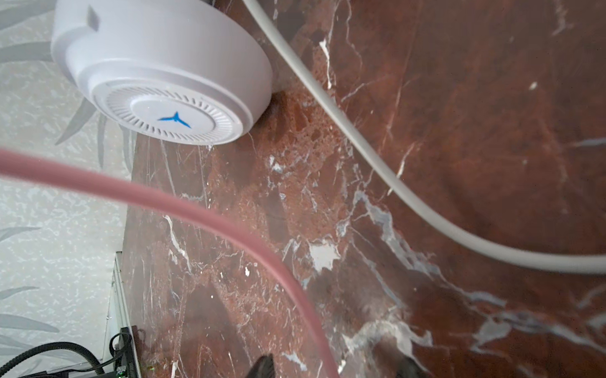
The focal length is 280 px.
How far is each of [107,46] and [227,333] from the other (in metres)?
0.177

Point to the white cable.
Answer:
(365,149)

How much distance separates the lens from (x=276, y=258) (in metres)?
0.164

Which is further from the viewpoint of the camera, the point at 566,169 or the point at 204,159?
the point at 204,159

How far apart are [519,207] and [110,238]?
2.522 ft

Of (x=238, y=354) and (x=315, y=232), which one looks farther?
(x=238, y=354)

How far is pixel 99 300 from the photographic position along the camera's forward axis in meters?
0.697

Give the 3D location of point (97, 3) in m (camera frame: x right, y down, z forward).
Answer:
(-0.077, -0.065, 0.120)

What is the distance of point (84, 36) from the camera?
0.124 m

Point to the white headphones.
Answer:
(161, 72)

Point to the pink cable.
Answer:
(201, 212)

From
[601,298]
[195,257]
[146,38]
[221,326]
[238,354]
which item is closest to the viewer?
[601,298]

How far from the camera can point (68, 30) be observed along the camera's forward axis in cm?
12.5

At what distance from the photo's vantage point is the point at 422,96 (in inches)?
4.01

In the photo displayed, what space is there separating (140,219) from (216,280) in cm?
32.4

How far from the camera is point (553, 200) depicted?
0.068 meters

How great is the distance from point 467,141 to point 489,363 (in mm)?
64

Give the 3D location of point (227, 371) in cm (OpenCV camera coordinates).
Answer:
(-5.4, 12.5, 20.5)

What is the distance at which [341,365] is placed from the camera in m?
0.120

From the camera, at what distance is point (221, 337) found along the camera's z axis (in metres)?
0.219
